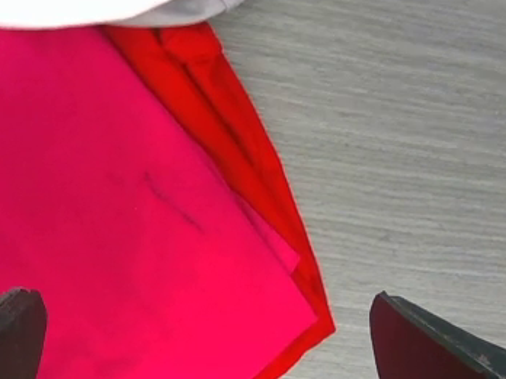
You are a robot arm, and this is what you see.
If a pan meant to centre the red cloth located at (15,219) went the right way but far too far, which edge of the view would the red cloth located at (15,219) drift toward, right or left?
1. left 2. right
2
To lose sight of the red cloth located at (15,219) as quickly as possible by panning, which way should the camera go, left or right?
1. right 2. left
1
